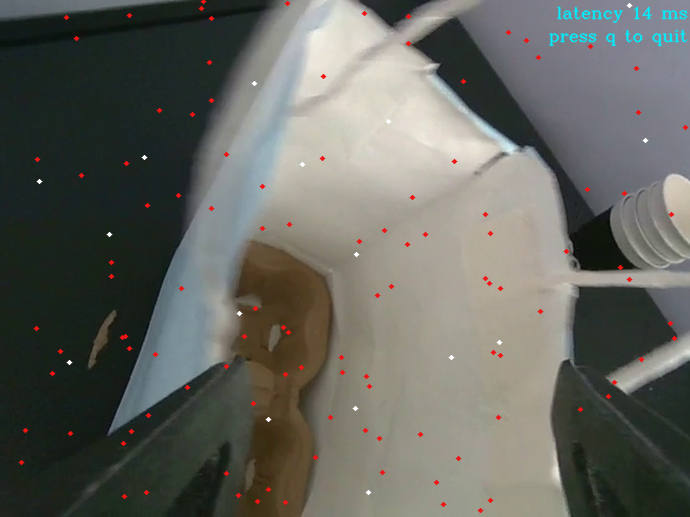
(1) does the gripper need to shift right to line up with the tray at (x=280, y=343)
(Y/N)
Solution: N
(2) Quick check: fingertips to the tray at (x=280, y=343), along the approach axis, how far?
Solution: 21.5cm along the approach axis.
